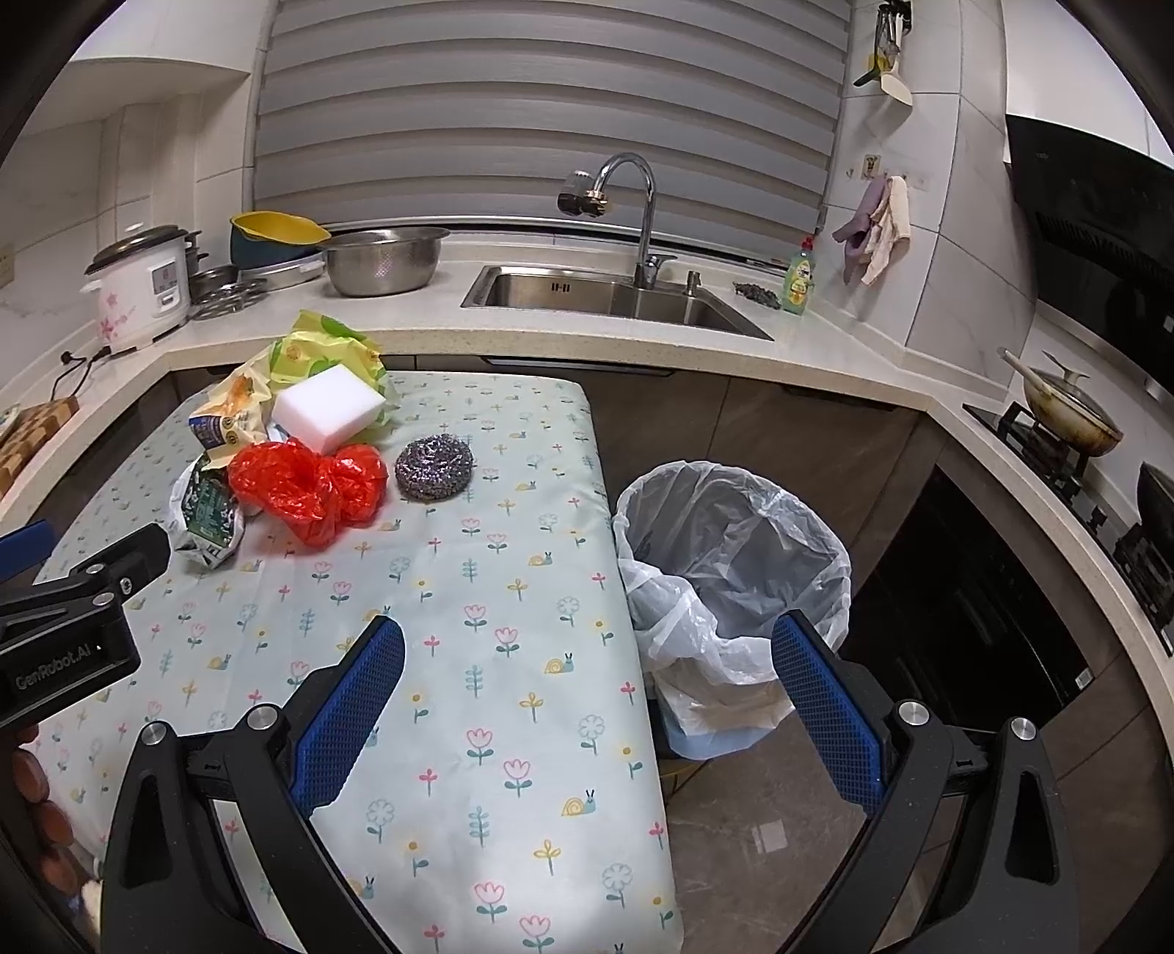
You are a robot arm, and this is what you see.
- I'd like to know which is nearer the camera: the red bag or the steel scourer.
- the red bag
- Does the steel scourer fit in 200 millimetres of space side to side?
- yes
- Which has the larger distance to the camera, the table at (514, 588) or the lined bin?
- the lined bin
